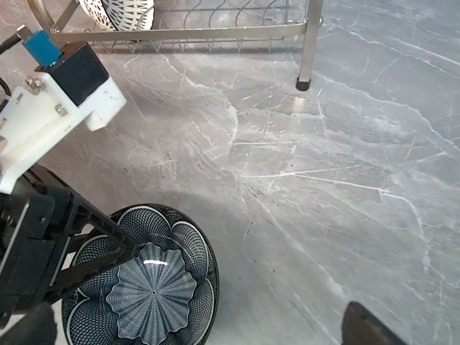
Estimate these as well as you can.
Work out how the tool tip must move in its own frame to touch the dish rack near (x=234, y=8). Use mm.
right: 51, then up: 78, then forward: 431
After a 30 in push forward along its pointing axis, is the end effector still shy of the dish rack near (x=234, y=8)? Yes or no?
No
